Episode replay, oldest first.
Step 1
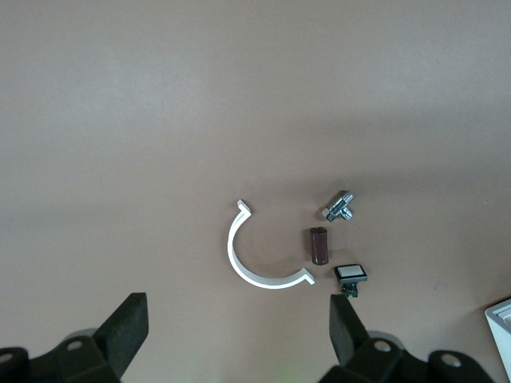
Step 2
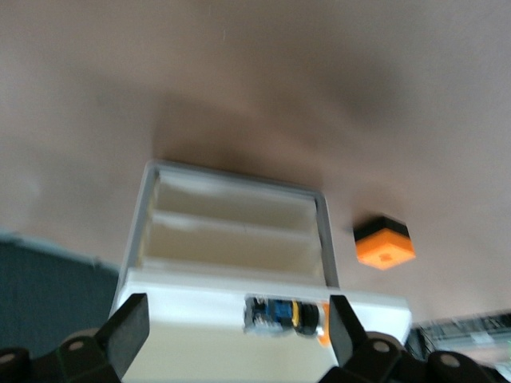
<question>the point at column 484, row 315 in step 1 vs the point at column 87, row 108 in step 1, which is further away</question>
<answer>the point at column 484, row 315 in step 1</answer>
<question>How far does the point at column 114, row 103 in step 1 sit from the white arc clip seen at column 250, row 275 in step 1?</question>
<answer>36.4 centimeters</answer>
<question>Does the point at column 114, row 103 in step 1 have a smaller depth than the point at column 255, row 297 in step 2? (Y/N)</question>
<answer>N</answer>
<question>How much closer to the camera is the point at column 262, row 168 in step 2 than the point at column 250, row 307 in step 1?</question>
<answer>12.0 centimeters</answer>
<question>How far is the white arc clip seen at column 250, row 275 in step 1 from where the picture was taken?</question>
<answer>55.4 centimeters</answer>
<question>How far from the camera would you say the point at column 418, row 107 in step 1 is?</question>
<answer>49.4 centimeters</answer>
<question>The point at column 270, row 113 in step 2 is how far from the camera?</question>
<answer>38.2 centimeters</answer>
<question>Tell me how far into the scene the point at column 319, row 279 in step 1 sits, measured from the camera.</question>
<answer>57.6 centimeters</answer>
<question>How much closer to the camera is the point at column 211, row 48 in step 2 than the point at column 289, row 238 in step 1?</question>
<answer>23.6 centimeters</answer>
